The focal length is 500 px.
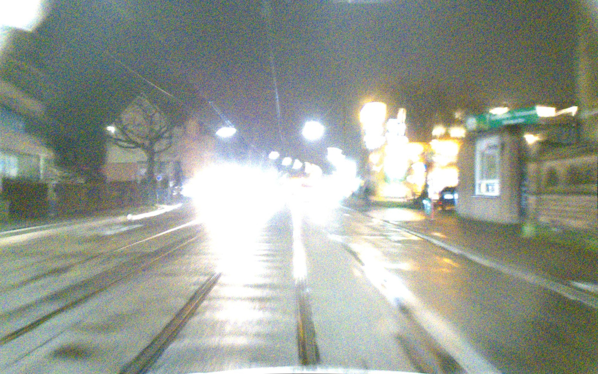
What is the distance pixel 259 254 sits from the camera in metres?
11.3

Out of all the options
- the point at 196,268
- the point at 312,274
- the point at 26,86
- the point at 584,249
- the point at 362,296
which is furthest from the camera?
the point at 26,86

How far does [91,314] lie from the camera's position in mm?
6266

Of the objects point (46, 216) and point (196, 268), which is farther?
point (46, 216)

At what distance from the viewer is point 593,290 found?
24.2 feet

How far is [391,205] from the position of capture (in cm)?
3684

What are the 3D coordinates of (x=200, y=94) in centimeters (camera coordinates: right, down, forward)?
(-698, -575, 3395)

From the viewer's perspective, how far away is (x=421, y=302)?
6.96 metres

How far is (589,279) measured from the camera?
818cm

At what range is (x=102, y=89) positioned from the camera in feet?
113

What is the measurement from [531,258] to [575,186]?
295cm

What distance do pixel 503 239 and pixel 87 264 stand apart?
1050cm

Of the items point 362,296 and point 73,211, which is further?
point 73,211

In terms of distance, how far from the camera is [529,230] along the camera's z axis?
45.8ft

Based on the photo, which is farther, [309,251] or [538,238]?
[538,238]

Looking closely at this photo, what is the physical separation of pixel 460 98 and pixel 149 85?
20589 millimetres

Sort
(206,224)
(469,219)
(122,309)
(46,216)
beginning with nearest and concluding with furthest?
(122,309)
(206,224)
(469,219)
(46,216)

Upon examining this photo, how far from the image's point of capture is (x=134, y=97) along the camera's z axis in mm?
31139

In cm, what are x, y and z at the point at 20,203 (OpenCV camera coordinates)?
(-1397, 90, 2480)

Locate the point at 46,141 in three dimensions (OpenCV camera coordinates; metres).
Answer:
(-22.26, -3.53, 43.55)

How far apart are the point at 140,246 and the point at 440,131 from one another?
24.8 meters

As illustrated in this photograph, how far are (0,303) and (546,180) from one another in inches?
496

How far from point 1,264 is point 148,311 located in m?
6.32
